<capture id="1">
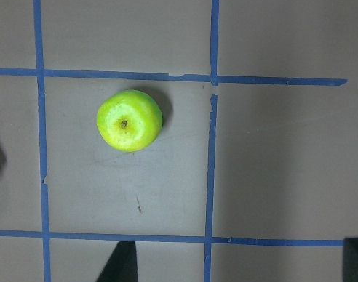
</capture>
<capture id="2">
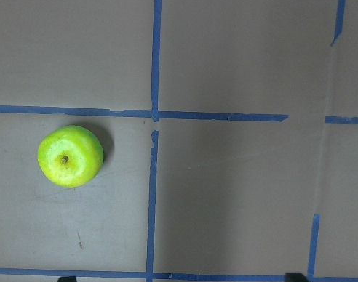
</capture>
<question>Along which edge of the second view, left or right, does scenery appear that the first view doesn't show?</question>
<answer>right</answer>
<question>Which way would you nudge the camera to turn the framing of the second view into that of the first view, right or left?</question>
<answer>left</answer>
